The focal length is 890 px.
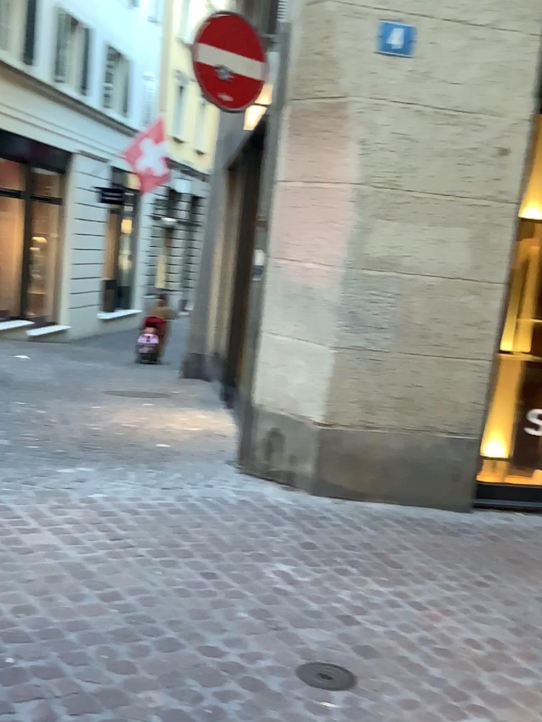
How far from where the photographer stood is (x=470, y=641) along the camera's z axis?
333 cm

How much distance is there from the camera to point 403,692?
283 centimetres

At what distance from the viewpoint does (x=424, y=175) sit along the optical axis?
4.82 metres

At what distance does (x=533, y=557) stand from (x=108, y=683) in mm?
2659

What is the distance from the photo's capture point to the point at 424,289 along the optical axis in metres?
4.89

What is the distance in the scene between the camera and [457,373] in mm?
4927

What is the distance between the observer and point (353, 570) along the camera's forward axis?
155 inches

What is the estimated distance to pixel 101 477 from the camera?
186 inches

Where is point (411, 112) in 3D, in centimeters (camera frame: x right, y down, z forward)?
(75, -132, 483)

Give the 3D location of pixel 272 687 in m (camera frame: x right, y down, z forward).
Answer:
(0.01, 1.01, 2.71)

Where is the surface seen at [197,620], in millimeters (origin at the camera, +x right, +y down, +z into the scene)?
(-261, 920, 3125)

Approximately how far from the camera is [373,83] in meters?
4.90

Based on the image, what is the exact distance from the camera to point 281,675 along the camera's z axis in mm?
2809
